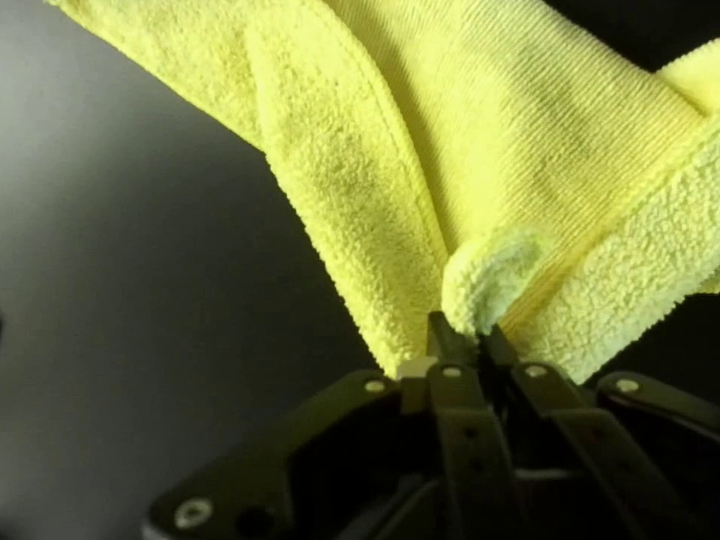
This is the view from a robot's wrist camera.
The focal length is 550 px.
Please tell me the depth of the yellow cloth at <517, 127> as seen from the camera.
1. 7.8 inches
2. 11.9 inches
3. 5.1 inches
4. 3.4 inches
1
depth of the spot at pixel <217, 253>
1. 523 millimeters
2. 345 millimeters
2
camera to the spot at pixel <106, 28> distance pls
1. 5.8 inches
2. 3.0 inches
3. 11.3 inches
3
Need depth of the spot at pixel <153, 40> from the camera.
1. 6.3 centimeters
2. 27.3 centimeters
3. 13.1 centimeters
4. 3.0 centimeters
2
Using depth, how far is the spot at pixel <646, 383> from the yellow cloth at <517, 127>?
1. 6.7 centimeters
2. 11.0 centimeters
2
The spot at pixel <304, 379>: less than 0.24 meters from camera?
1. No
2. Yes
1
